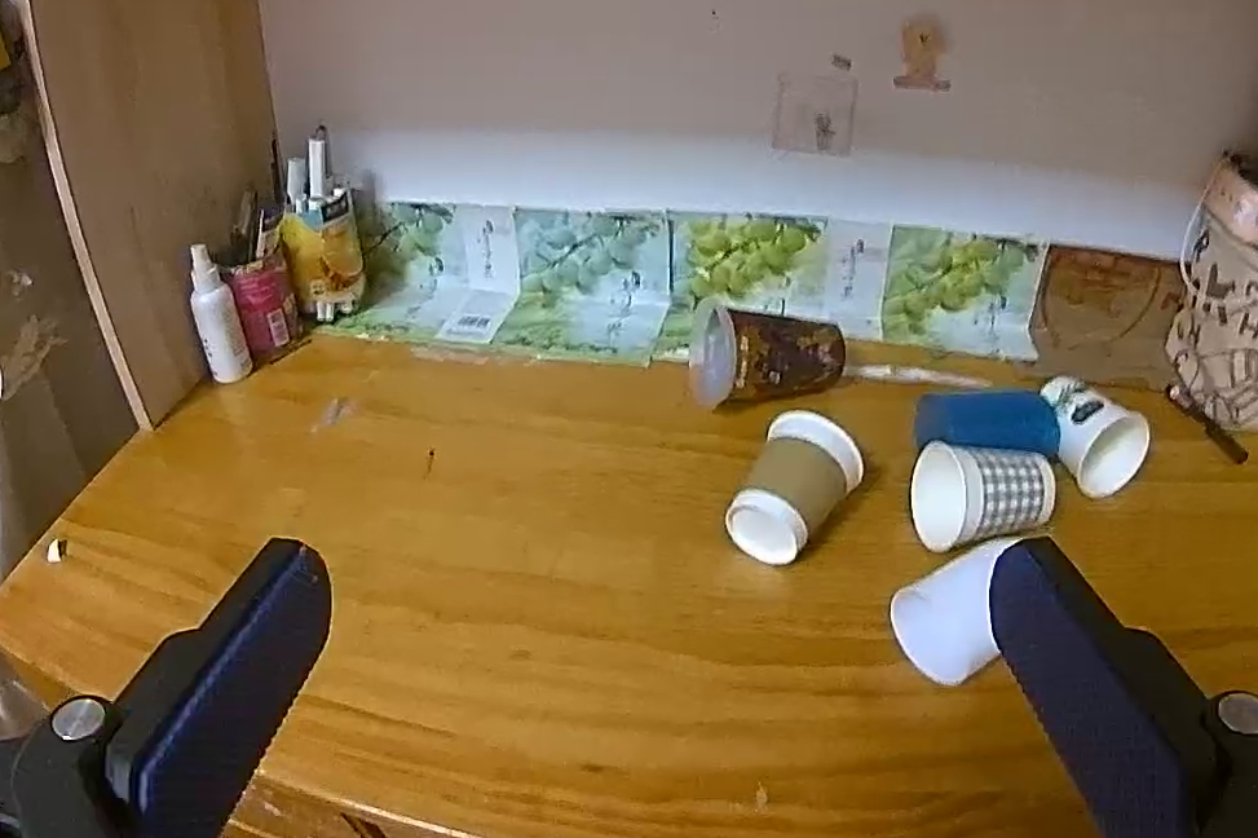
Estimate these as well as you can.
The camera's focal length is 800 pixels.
Input: Would you say the checked cup at (x=983, y=494) or the blue-sleeved cup at (x=1032, y=428) is farther from the camera?
Output: blue-sleeved cup
Input: What's the minimum gripper opening that fits around the dark patterned cup at (x=766, y=351) (cm)? Leave out the unit.
Output: 7.0
Input: Please, the length of the brown cup at (x=793, y=484) (cm)? Leave out the unit.
Output: 10.2
Input: The dark patterned cup at (x=766, y=351) — depth (cm)? Leave out the unit.
Output: 60.5
Input: If you stretched a string from the wooden desk at (x=458, y=617) straight to the brown cup at (x=793, y=484), how long would it be (cm)? Leave out the unit.
Output: 22.3
Input: I need to know which of the plain white cup at (x=948, y=611) and the wooden desk at (x=458, y=617) is farther from the camera.
Output: wooden desk
